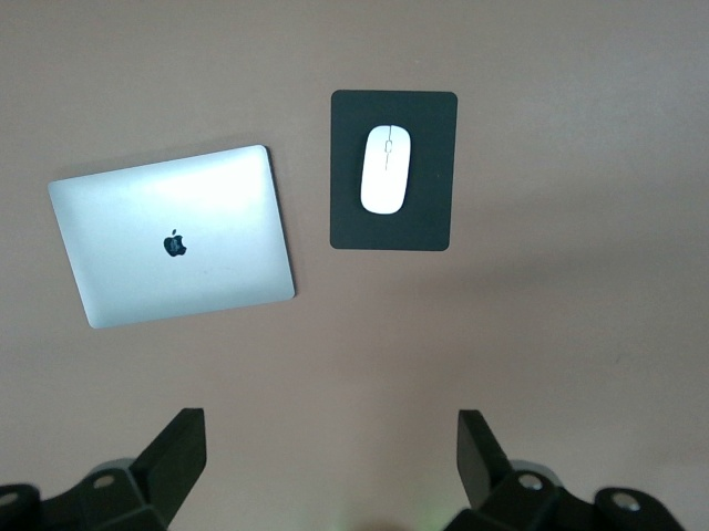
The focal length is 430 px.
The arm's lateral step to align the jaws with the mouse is 0.048 metres to the right.
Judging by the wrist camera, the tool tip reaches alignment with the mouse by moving up.
